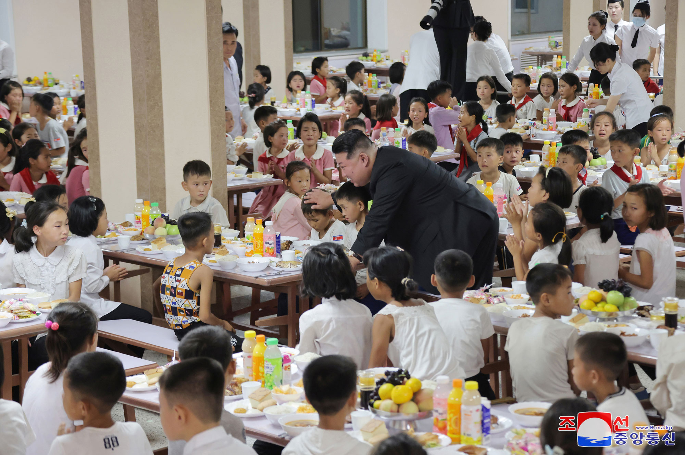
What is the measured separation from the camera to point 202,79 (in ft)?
18.9

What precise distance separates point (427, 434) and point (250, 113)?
7.22 m

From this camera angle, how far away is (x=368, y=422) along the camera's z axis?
2584 mm

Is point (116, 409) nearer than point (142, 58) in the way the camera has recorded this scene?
Yes

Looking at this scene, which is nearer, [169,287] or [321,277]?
[321,277]

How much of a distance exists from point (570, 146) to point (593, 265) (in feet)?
4.33

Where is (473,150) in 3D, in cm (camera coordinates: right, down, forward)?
(104, -61, 667)

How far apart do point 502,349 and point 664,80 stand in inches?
202

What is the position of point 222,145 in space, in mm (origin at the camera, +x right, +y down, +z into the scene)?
(-845, -572, 5922)

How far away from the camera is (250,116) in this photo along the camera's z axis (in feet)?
30.8

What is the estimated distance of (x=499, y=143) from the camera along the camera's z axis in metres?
5.79

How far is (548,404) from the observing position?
8.87 ft

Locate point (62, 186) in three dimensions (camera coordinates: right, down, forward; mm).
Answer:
(-1797, -262, 5422)

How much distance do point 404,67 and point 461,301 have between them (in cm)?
788

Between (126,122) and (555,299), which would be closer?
(555,299)

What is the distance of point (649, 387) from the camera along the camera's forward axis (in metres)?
4.41

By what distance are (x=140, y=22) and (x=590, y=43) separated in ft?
23.4

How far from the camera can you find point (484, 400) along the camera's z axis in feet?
8.59

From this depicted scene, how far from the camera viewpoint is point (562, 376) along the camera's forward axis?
312cm

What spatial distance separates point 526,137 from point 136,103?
3.81 metres

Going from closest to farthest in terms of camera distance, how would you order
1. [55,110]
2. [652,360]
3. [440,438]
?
[440,438] → [652,360] → [55,110]

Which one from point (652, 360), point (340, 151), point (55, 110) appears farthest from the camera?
point (55, 110)

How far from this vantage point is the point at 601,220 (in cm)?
441
